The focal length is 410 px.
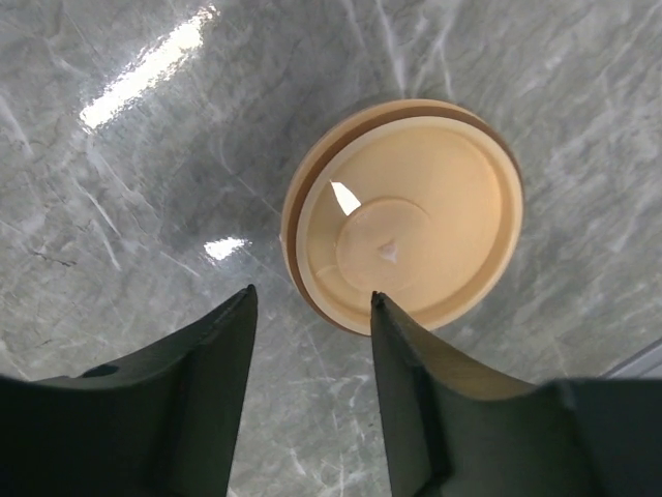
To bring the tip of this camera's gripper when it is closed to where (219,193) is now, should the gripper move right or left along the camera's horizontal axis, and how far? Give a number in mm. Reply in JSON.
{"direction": "left", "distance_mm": 41}

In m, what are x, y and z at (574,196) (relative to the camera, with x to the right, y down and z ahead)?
(0.125, -0.028, 0.205)

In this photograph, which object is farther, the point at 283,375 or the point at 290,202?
the point at 283,375

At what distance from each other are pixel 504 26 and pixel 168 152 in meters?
0.15

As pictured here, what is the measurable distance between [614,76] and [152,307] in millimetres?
237

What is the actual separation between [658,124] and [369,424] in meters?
0.22

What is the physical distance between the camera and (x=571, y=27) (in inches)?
6.67

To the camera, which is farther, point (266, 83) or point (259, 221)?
point (259, 221)

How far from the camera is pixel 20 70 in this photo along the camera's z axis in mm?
141

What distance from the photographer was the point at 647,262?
0.767 feet

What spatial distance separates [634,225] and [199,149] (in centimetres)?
23.0

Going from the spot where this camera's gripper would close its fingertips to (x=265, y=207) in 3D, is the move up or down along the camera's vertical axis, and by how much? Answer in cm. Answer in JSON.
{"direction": "up", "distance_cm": 3.7}

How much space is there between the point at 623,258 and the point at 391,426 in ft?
0.67

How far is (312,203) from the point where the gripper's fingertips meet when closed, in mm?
41

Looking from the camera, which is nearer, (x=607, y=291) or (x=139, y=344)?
(x=139, y=344)

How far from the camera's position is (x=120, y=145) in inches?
6.17

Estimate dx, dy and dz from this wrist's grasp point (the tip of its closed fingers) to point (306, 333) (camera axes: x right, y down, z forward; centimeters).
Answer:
(-0.6, 2.5, 6.1)

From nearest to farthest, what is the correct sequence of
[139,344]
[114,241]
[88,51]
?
[88,51], [114,241], [139,344]

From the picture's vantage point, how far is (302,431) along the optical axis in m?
0.24

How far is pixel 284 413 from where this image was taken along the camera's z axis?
23.1cm

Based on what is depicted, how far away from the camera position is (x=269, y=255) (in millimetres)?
188

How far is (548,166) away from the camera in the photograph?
0.20 meters

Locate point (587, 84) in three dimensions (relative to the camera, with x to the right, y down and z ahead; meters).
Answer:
(0.117, -0.075, 0.181)

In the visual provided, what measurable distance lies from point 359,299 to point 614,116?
150 millimetres

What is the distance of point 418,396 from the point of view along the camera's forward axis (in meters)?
0.07

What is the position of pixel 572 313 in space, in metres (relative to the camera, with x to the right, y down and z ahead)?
(0.145, 0.037, 0.240)

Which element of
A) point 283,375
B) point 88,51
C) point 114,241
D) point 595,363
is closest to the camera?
point 88,51
